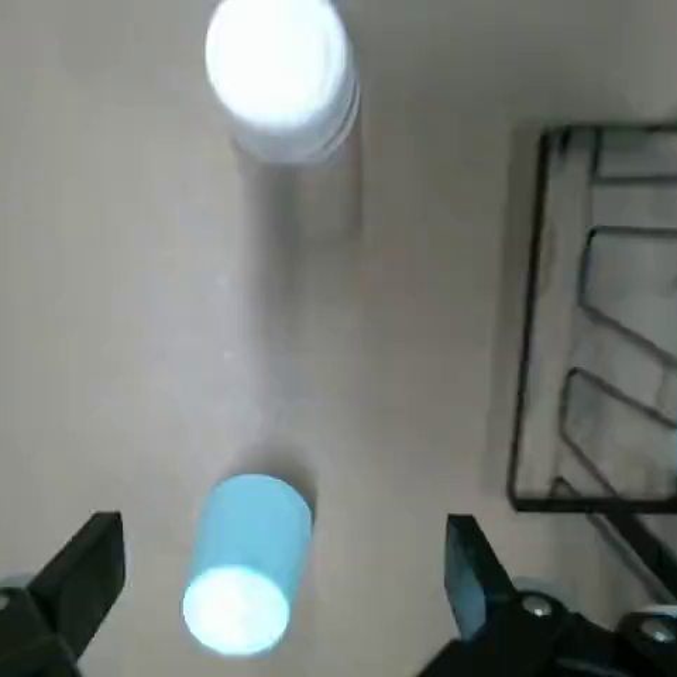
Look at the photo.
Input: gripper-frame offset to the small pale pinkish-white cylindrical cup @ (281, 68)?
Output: left 0.7 centimetres / up 15.3 centimetres / forward 8.2 centimetres
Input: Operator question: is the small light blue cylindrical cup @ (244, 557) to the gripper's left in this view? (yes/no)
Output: yes
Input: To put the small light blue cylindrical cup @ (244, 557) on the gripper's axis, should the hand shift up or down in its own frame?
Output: down
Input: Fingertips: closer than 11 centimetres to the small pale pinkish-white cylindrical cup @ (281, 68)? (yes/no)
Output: no
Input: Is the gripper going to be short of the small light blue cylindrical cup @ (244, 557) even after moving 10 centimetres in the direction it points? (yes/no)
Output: yes
